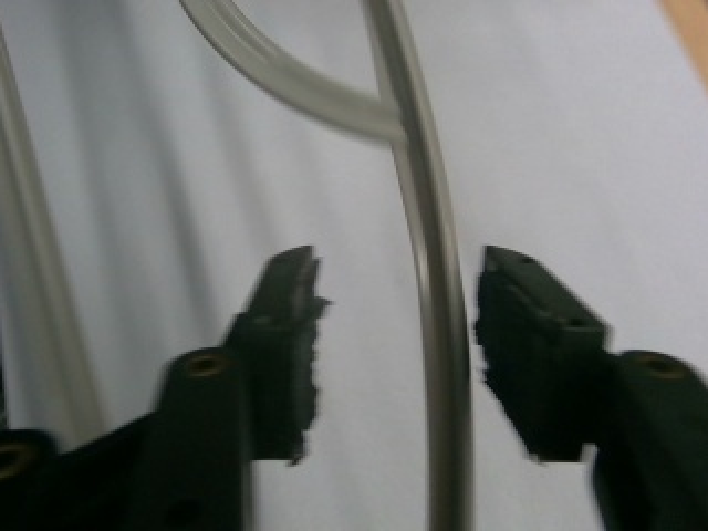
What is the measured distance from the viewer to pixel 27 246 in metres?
0.23

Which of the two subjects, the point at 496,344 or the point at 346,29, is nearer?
the point at 496,344

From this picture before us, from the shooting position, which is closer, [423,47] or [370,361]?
[370,361]

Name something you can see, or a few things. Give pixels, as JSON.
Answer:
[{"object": "hanger", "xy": [432, 310]}]

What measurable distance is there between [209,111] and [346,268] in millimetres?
119

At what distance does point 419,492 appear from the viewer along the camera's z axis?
234mm

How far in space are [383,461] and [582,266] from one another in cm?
17.2

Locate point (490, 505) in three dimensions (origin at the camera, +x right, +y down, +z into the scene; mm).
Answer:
(69, 121, 241)

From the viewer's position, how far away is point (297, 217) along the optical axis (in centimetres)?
26.4

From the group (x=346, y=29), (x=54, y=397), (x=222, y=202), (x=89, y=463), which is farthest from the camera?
(x=346, y=29)

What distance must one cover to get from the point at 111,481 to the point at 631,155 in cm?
37.4

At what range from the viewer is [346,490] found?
0.23 metres

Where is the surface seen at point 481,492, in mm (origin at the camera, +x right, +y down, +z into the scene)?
(64, 115, 242)

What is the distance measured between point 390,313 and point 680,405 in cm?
19.9

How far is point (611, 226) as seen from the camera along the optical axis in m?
0.31

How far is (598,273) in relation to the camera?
301mm

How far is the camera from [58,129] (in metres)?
0.25

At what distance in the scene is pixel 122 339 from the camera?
224 millimetres
